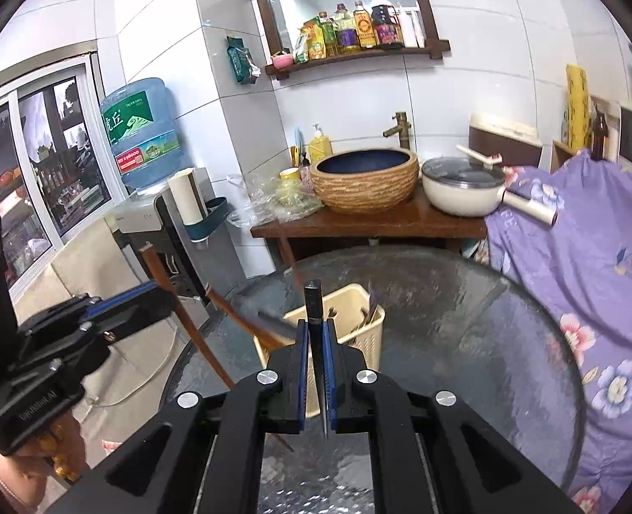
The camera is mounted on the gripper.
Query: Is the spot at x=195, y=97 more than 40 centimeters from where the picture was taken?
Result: yes
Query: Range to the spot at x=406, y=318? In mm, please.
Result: about 461 millimeters
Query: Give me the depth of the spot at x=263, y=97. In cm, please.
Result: about 95.6 centimeters
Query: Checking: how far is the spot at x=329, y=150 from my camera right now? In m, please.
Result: about 1.093 meters
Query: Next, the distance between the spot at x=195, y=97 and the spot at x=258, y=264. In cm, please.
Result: about 75.0 centimeters
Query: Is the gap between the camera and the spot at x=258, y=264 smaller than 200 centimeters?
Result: yes
